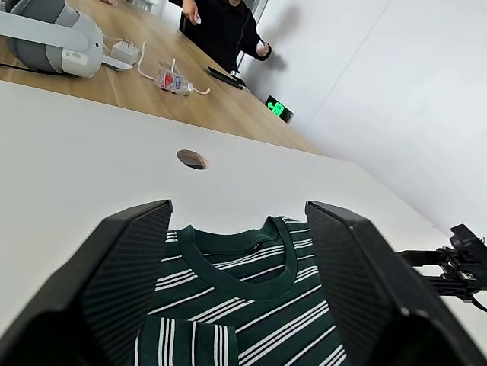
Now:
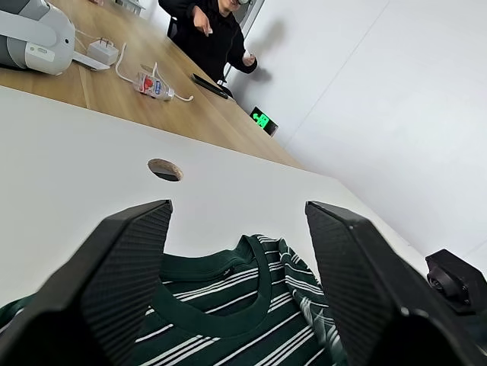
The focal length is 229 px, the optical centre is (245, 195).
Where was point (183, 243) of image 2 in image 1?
[213, 222]
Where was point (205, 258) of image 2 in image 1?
[235, 236]
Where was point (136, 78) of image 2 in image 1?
[157, 75]
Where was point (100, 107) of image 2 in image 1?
[128, 104]
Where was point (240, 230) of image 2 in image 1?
[265, 212]
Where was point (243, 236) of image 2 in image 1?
[268, 217]
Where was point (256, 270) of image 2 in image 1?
[282, 247]
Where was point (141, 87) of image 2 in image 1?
[163, 83]
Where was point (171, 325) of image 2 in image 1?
[212, 288]
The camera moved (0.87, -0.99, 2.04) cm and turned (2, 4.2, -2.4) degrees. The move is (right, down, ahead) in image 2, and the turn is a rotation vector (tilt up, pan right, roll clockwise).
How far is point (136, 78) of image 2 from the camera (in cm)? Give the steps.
In image 1: (157, 75)
Lens distortion: small
With the camera's turn undone = (157, 75) rotated by (-2, -4.2, 2.4) degrees = (144, 78)
Disparity in x = 144 - 136 = 8 px, too small to triangulate
Depth ≈ 54.0 cm
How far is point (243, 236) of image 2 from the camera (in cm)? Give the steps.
In image 1: (268, 217)
Lens distortion: small
With the camera's turn undone = (268, 217) rotated by (-2, -4.2, 2.4) degrees = (250, 226)
Disparity in y = 226 - 236 = -10 px
Pixels from centre = 226 - 195 = 31 px
Depth = (focal length × move down - pixels from centre × move ahead) / disparity = (229 × (-0.99) - 31 × 2.04) / (-10) = (-226.71 - 63.24) / (-10) = -289.95 / (-10) = 29.0 cm
